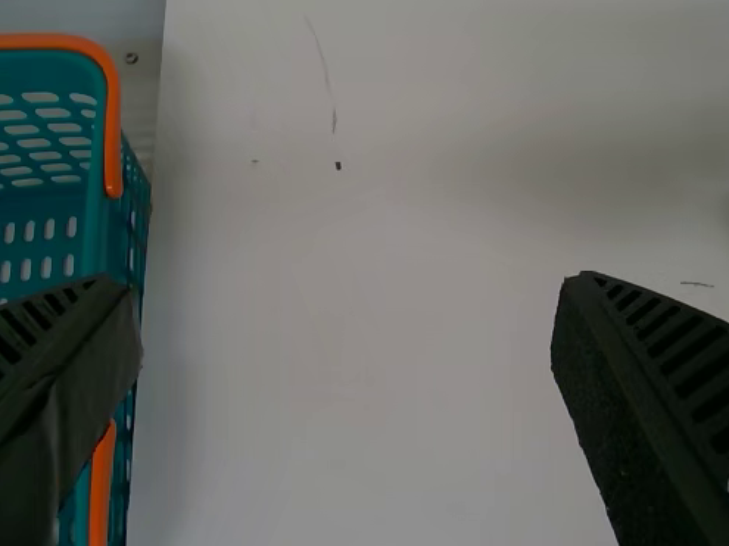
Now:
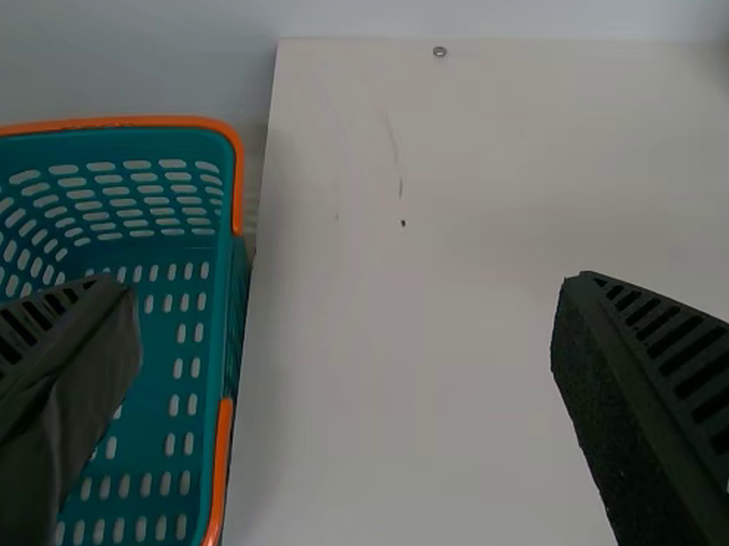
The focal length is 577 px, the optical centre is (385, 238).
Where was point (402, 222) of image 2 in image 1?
[337, 165]
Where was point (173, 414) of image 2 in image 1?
hidden
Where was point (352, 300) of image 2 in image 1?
[276, 265]
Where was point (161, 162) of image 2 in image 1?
[25, 96]
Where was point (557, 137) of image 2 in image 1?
[528, 47]
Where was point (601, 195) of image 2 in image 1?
[581, 119]
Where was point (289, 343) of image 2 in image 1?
[199, 322]
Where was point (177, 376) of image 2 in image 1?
hidden
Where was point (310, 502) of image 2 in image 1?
[229, 516]
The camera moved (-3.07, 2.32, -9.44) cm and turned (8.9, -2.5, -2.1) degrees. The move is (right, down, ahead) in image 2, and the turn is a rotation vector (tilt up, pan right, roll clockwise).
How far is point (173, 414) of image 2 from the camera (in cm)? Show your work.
In image 1: hidden, so can't triangulate
Estimated depth: about 53.1 cm
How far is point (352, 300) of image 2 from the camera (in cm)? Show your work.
In image 1: (276, 265)
Lens distortion: small
Without the rotation = (276, 265) rotated by (-8.9, 2.5, 2.1) degrees = (298, 352)
Disparity in x = 298 - 352 = -54 px
Pixels from centre = 298 - 385 = -87 px
Depth = (focal length * move right - pixels from centre * move ahead) / disparity = (577 * (-3.07) - (-87) * (-9.44)) / (-54) = (-1771.39 - 821.28) / (-54) = -2592.67 / (-54) = 48.0 cm
